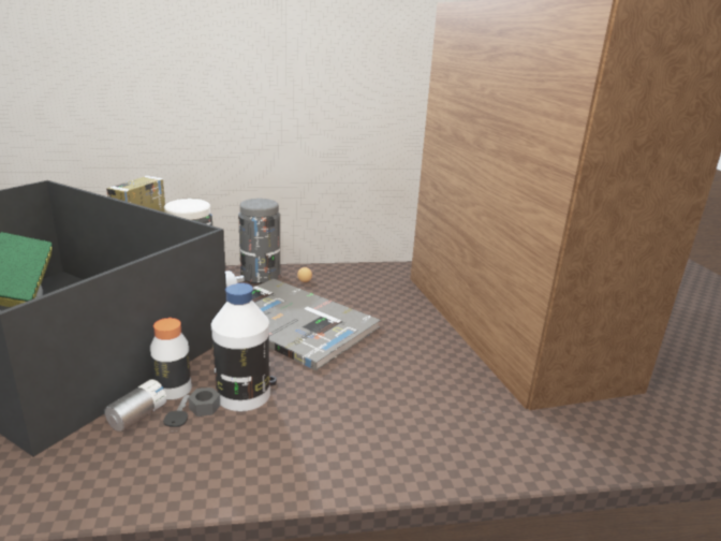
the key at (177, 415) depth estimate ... 638 millimeters
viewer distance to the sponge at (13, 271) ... 776 millimeters
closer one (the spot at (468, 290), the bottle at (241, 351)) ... the bottle at (241, 351)
